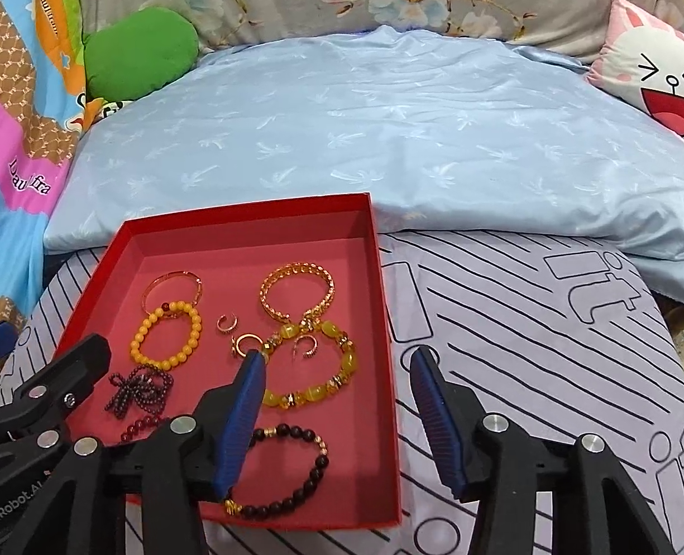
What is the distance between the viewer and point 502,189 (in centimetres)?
30.2

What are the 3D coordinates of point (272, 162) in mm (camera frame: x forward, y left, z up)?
(359, 76, 126)

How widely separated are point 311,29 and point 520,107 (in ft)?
2.203

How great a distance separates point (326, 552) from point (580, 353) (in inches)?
8.61

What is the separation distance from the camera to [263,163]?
1.181ft

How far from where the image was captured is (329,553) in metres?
0.145

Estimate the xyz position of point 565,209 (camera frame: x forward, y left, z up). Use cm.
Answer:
(28.5, -22.0, 6.6)

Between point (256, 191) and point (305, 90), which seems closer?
point (256, 191)

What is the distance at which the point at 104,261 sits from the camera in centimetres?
25.7

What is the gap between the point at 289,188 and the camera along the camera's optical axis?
0.322m

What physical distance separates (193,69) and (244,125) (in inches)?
22.11

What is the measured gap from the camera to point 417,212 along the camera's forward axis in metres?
0.290

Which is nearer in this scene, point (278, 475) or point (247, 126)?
point (278, 475)

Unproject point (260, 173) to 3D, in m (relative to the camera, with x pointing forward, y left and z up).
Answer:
(0.346, 0.085, 0.110)

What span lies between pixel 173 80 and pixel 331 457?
0.937 m

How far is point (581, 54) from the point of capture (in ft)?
2.198

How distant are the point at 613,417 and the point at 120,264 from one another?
430 mm

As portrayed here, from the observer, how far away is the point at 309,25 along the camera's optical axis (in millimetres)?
791

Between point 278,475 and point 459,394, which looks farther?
point 278,475

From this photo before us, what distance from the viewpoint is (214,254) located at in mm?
314

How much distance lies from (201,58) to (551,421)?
3.632ft

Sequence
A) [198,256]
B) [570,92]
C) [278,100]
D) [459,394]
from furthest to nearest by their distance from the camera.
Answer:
[570,92] > [278,100] > [198,256] > [459,394]

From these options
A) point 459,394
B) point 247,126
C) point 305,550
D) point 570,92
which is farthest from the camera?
point 570,92
